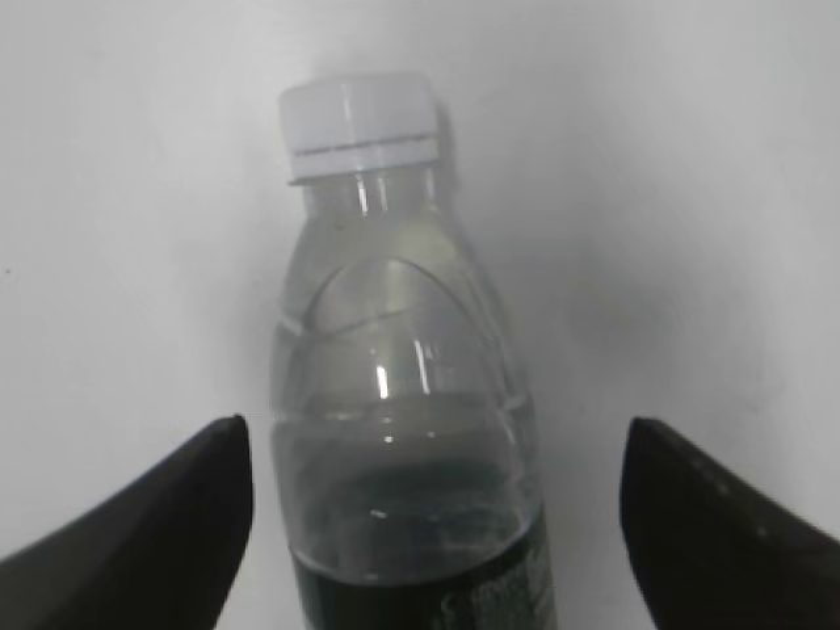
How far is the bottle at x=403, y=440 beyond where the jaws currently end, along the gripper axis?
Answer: 1 cm
